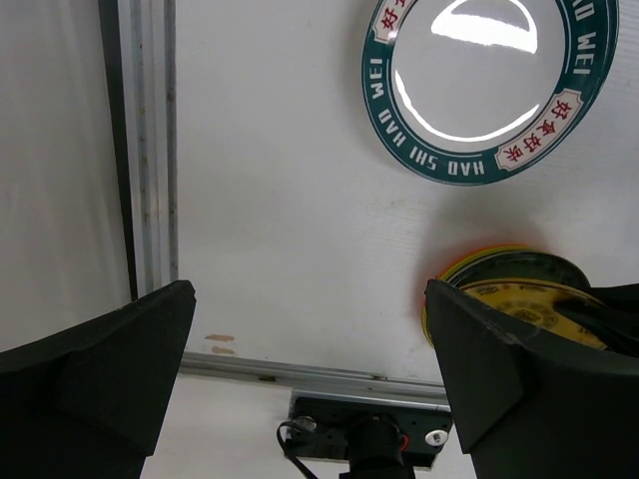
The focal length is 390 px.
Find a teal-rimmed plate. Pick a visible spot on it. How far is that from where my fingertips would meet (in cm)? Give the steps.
Where the fingertips would meet: pixel (307, 287), depth: about 14.9 cm
Teal-rimmed plate: pixel (475, 85), depth: about 30.5 cm
Forward = object depth - fingertip depth = 30.5 - 14.9 = 15.6 cm
Right of the fingertips: about 12.6 cm
Down from the fingertips: about -14.2 cm
Straight-line distance = sqrt(forward^2 + right^2 + down^2) = sqrt(15.6^2 + 12.6^2 + (-14.2)^2) = 24.6 cm
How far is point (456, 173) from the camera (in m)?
0.32
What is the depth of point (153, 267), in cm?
40.7
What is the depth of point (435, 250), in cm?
38.3
